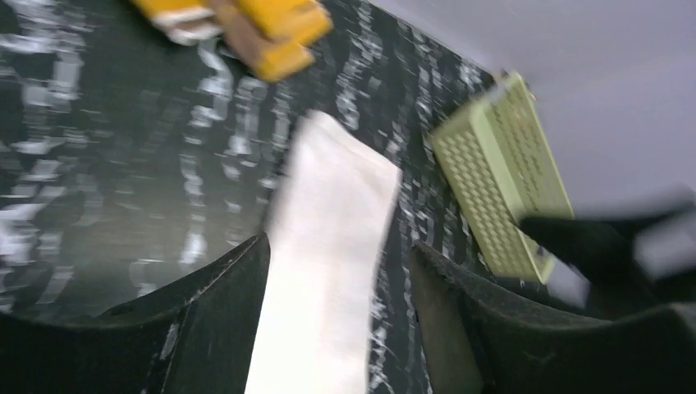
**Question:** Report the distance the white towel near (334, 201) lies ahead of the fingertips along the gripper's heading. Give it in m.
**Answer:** 0.173 m

